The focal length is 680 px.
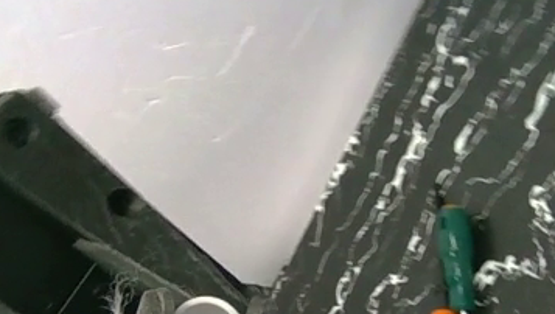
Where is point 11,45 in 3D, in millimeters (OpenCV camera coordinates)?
(-241, -100, 616)

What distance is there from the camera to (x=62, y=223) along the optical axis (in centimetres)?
17.4

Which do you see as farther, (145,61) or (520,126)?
(145,61)

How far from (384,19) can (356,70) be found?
0.197ft

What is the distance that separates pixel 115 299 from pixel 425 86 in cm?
51.7

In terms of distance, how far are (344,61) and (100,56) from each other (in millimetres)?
262

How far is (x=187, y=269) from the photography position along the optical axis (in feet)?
0.55

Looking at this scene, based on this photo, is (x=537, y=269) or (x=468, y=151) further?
(x=468, y=151)

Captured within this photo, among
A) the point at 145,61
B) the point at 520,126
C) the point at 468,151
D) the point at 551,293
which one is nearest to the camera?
the point at 551,293

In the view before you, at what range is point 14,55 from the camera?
0.62 metres

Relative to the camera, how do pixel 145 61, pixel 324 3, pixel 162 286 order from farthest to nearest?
pixel 324 3
pixel 145 61
pixel 162 286

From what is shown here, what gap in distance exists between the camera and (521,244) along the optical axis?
0.52 m

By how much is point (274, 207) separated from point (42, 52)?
0.31m

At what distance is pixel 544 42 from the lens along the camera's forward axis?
1.825 feet

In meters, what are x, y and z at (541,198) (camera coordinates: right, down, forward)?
(0.200, 0.032, 0.516)

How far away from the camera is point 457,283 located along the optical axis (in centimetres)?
53.6

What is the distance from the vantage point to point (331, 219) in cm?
73.2

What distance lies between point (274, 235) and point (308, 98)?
0.17 m

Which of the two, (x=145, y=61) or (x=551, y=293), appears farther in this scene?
(x=145, y=61)

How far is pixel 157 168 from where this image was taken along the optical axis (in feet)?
2.37

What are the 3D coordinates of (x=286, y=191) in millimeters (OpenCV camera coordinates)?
(10, 43, 795)

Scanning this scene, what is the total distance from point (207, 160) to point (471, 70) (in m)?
0.29

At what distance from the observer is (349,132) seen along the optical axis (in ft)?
2.47
